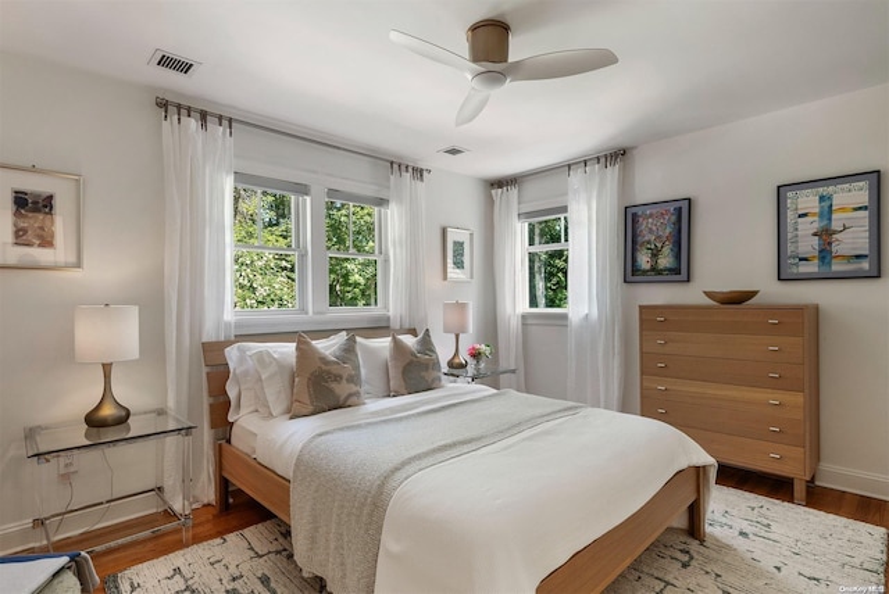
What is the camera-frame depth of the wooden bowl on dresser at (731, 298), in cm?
309.8
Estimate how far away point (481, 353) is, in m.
4.133
